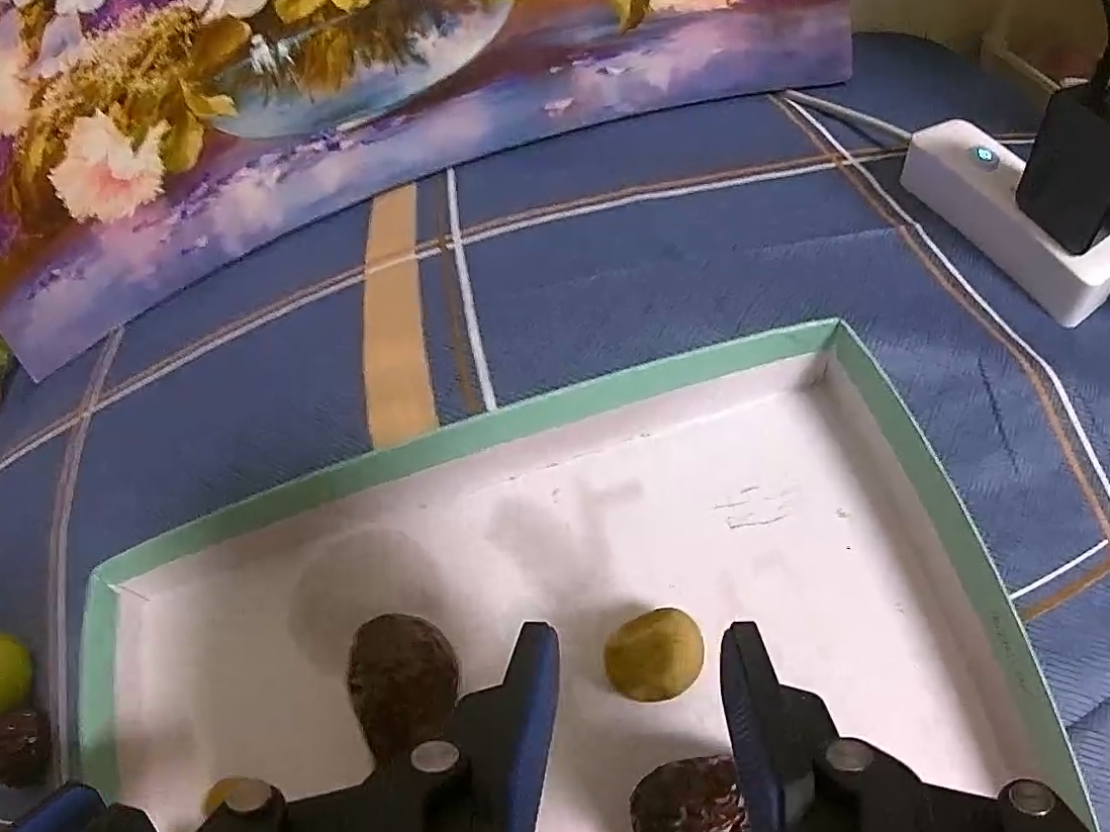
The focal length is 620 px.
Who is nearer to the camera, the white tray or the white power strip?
white tray
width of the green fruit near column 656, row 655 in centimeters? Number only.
2.7
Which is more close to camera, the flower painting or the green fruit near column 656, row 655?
green fruit
